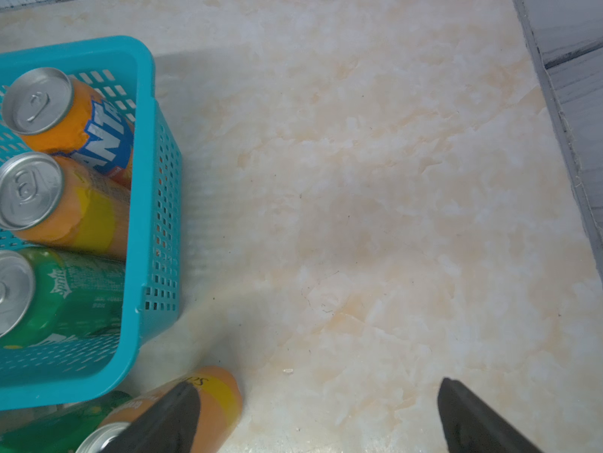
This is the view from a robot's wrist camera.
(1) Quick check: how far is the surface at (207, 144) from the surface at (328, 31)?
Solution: 204 millimeters
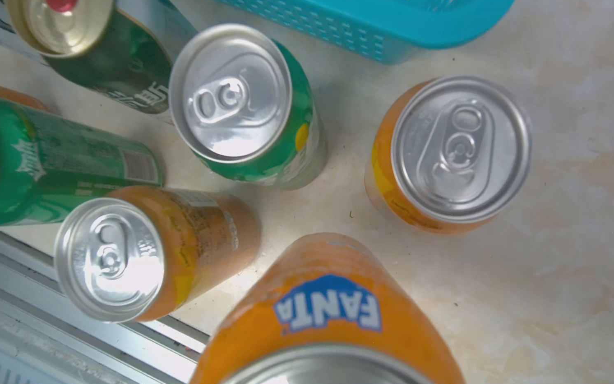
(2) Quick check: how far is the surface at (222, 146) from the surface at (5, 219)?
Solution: 127 millimeters
